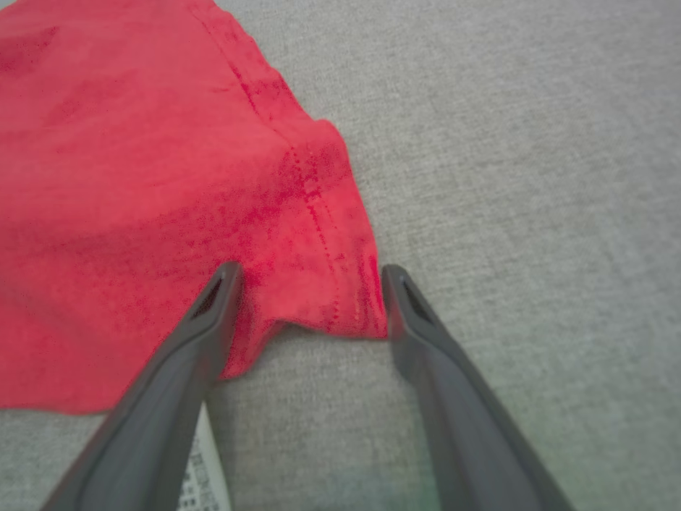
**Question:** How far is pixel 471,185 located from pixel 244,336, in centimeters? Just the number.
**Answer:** 8.0

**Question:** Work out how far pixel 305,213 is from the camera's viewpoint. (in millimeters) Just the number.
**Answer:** 109

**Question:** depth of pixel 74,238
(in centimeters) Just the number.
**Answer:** 9.7

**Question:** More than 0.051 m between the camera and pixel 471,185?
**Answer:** Yes

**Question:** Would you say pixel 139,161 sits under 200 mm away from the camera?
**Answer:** Yes

